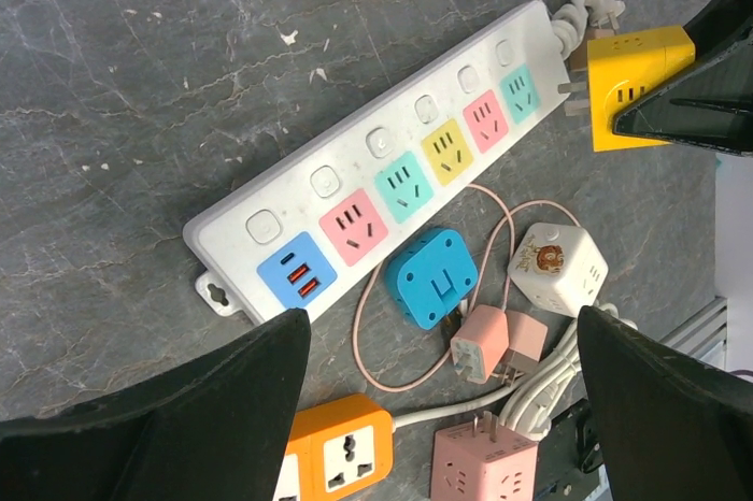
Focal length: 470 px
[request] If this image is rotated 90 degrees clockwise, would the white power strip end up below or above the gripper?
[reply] Above.
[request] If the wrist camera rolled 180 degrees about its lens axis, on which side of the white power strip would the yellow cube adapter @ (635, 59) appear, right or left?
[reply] Left.
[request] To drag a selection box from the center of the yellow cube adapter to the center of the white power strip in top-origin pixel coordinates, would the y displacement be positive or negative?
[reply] Positive.
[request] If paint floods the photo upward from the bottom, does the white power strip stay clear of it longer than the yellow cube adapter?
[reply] No.
